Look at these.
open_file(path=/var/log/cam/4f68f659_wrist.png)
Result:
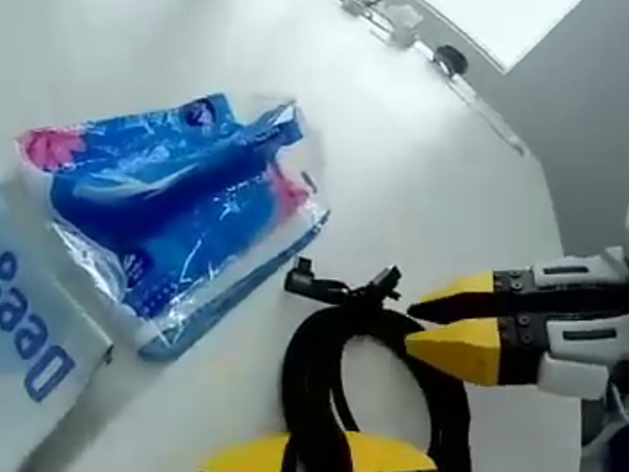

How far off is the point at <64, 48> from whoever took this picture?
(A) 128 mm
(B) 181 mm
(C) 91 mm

(B)

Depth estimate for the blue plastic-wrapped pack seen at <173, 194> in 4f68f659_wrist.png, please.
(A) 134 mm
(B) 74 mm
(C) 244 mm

(A)

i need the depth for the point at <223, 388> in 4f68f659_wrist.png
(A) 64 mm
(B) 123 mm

(B)

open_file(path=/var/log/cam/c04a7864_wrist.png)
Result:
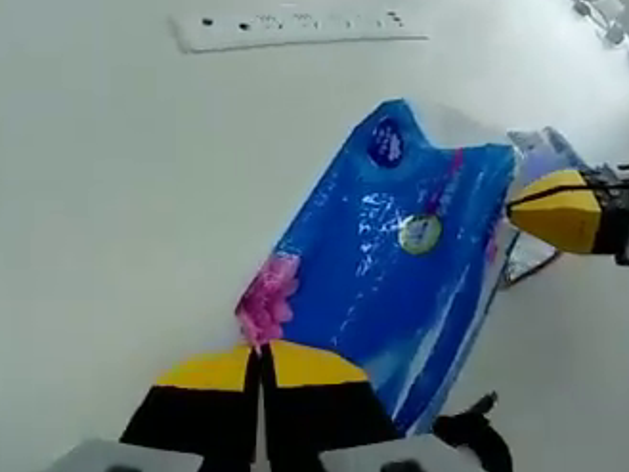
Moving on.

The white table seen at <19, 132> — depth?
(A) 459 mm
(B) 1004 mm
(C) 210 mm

(C)

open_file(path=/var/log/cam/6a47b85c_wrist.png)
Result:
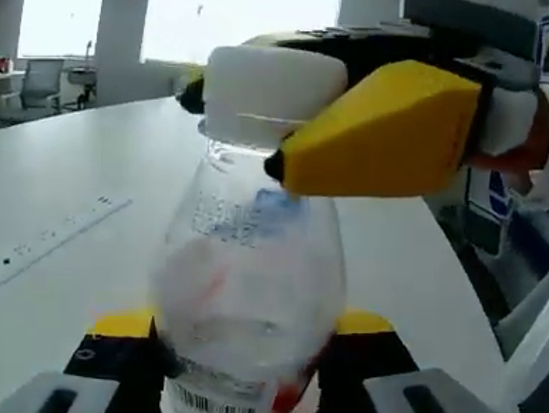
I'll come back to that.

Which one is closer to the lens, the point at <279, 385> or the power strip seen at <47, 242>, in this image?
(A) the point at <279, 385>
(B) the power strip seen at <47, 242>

(A)

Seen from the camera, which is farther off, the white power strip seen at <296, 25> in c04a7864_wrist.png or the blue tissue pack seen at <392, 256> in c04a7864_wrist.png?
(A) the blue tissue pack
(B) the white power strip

(B)

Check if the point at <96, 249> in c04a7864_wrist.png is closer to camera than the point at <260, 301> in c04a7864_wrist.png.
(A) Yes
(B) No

(B)

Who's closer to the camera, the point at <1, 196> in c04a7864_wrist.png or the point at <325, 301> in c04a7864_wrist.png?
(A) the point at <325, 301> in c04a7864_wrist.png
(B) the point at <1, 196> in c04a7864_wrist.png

(A)

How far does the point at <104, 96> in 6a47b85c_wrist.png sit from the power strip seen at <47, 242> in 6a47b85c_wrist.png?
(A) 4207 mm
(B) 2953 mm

(B)

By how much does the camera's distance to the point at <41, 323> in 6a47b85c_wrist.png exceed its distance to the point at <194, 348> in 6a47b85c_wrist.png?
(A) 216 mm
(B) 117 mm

(B)

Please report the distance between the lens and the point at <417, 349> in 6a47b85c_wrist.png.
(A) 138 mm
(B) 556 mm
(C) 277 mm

(C)

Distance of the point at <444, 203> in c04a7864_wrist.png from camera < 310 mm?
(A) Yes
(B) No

(A)

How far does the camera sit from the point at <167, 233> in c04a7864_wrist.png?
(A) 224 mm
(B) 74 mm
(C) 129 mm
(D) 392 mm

(A)

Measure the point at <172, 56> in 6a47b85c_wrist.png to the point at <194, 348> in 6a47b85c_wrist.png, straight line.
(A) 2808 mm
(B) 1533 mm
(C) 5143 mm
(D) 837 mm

(A)

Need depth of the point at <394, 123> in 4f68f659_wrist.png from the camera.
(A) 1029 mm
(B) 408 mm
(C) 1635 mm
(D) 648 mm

(B)

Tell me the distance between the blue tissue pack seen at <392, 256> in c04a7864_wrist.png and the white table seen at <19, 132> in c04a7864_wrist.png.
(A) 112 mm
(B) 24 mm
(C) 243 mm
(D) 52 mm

(C)

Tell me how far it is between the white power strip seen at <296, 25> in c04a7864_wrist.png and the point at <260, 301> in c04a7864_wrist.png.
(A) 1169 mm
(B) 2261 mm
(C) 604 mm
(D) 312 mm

(D)

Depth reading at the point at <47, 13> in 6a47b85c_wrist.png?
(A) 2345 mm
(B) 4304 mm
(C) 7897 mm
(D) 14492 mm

(A)

